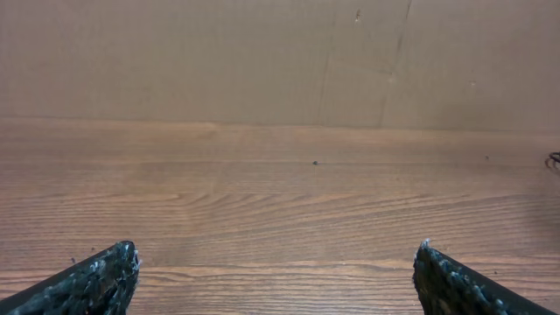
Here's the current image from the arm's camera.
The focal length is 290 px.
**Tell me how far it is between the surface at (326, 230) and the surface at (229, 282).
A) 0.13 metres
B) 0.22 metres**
A

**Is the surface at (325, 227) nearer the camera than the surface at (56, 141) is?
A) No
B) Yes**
B

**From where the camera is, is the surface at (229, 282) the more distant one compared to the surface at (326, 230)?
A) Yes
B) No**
B

